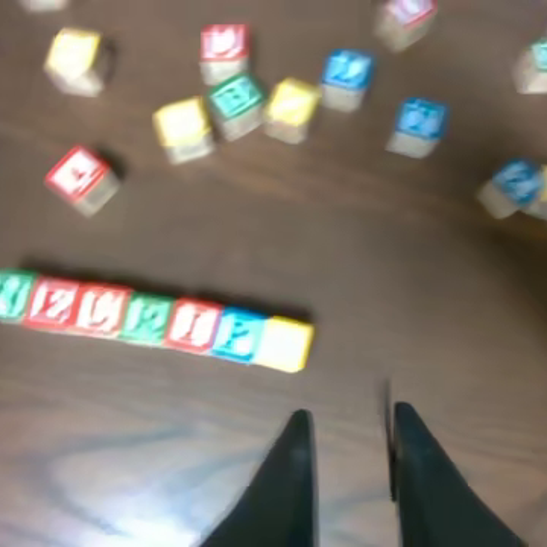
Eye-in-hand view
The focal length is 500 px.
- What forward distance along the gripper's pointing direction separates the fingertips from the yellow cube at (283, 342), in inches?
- 8.2in
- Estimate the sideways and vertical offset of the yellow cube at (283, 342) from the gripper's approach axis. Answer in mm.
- 40mm to the left and 108mm down
